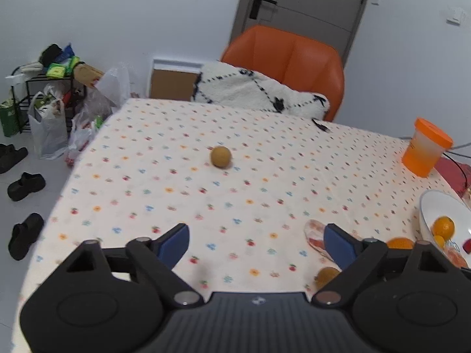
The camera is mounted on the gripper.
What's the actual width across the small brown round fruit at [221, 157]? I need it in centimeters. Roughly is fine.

3 centimeters

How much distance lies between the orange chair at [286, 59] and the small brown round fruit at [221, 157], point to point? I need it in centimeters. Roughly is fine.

Approximately 73 centimeters.

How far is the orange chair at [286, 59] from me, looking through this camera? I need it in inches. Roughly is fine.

35 inches, roughly.

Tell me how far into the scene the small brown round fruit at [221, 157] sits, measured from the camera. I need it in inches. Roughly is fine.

The small brown round fruit at [221, 157] sits about 12 inches away.

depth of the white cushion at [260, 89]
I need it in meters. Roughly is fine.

About 0.79 meters from the camera.

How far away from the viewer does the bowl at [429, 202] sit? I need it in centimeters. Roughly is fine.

I'd estimate 31 centimeters.

